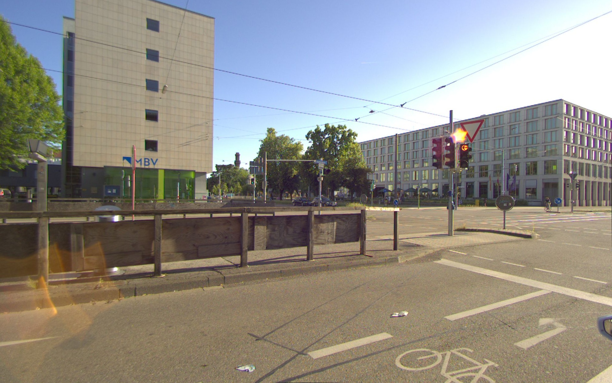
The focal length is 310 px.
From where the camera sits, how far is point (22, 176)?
55.1 meters

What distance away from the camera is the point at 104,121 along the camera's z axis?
33421mm

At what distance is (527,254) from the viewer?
7.98 metres

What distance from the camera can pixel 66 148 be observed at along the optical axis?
43.0 metres

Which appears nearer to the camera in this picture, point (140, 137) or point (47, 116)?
point (47, 116)

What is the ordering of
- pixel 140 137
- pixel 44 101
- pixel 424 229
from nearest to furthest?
pixel 424 229, pixel 44 101, pixel 140 137

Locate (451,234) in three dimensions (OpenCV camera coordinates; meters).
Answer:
(5.01, 1.37, 10.96)

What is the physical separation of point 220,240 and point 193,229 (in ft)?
1.67

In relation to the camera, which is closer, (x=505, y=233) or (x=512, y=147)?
(x=505, y=233)

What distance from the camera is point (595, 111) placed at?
79761 millimetres

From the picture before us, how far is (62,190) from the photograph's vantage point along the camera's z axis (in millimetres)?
42729

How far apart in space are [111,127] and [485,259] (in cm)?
3756

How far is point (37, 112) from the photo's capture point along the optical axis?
25312mm

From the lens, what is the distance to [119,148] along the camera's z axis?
3415 cm

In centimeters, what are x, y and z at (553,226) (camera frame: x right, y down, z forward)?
(1169, 148, 1494)

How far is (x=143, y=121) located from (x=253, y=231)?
35.3 metres

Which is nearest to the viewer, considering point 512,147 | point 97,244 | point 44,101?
point 97,244

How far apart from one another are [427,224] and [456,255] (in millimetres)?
7936

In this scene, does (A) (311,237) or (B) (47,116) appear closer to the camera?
(A) (311,237)

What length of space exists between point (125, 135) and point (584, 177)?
97655 mm

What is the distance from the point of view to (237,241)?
566 cm

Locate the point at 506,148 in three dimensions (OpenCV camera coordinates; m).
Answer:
(50.07, -10.96, 79.23)

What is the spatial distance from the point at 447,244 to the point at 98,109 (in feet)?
121
